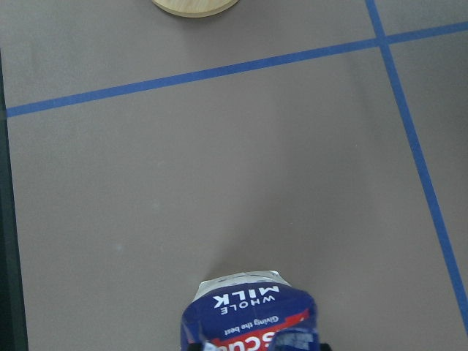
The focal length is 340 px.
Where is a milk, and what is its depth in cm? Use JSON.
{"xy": [248, 315], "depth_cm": 18.0}
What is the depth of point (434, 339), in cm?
30.7
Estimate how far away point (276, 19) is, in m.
0.36
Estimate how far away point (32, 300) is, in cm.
30.9
